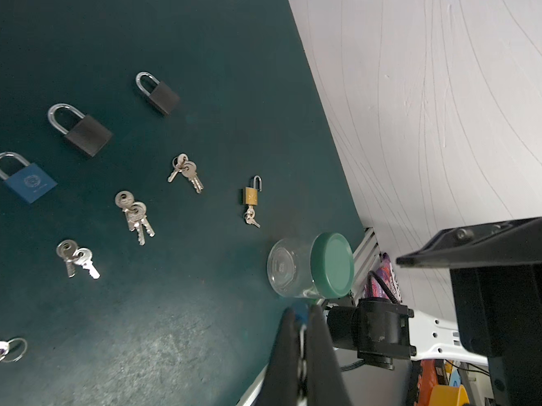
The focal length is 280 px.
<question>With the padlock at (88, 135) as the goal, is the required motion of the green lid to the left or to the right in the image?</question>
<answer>left</answer>
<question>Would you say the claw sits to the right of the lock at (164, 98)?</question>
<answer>yep</answer>
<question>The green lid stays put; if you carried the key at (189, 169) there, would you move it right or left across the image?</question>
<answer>right</answer>
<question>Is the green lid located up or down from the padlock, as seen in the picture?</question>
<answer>down</answer>
